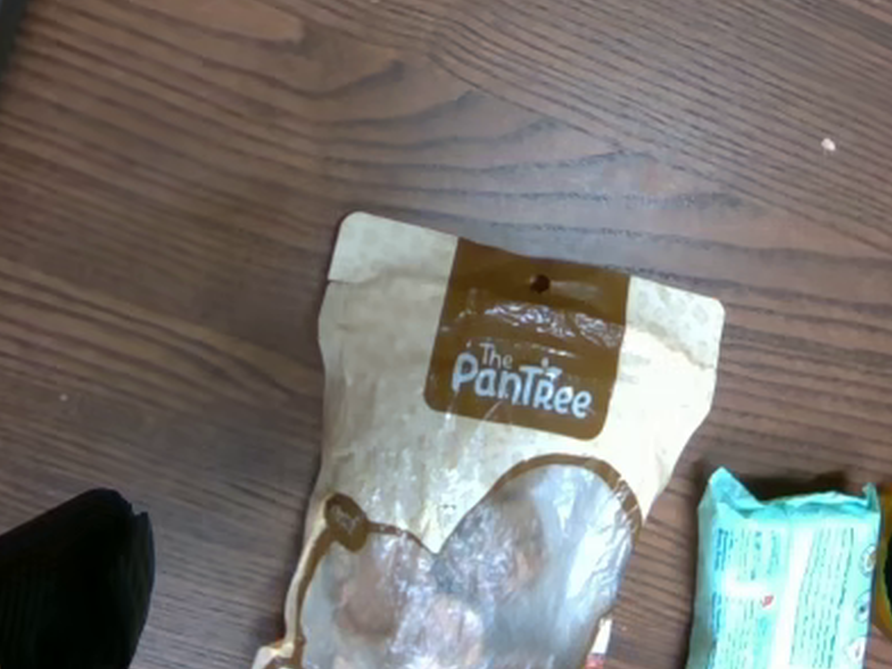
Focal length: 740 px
Which direction, left or right, must x grow across the image so that the packet at pixel (790,549) gets a smaller x than the Pantree pouch at pixel (522,367)?
left
If the packet at pixel (790,549) switched sides relative to the gripper, would it end up on the camera's right?
no
